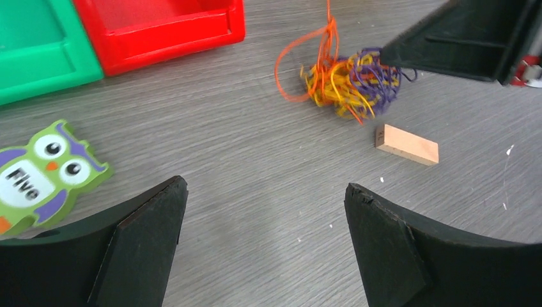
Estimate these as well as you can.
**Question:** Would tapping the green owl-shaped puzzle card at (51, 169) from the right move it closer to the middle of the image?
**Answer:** no

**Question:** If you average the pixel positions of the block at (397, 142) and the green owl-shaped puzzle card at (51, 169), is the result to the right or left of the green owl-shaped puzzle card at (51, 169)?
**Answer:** right

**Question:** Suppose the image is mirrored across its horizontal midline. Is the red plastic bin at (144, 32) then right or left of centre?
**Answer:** left

